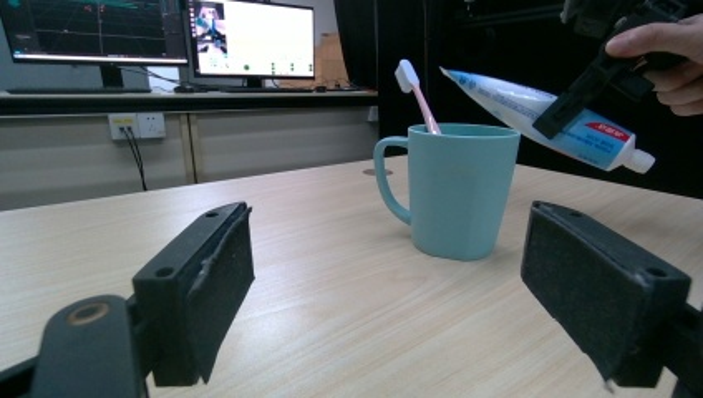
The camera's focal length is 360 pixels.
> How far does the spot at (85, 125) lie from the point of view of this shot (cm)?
115.9 centimetres.
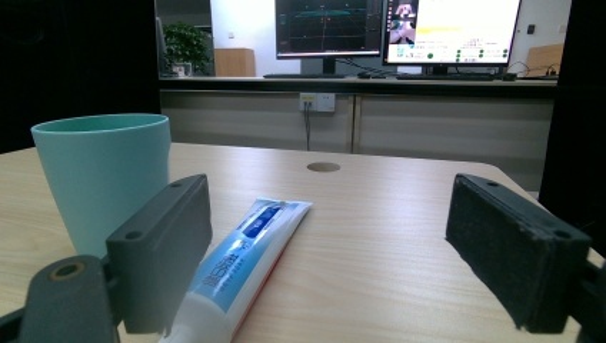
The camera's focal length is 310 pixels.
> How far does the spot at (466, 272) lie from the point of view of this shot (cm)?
21.9 centimetres.
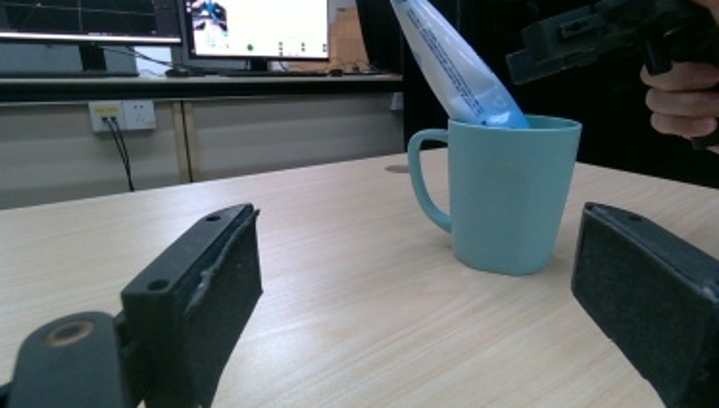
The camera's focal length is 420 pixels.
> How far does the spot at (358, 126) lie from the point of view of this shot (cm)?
179.4 centimetres.
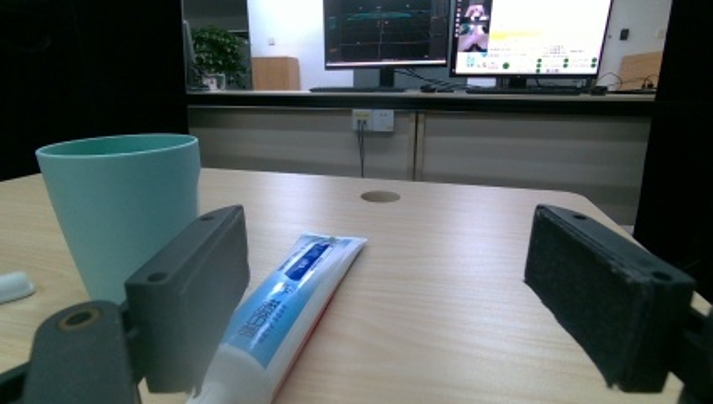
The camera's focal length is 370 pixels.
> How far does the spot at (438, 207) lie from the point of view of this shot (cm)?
41.7 centimetres.
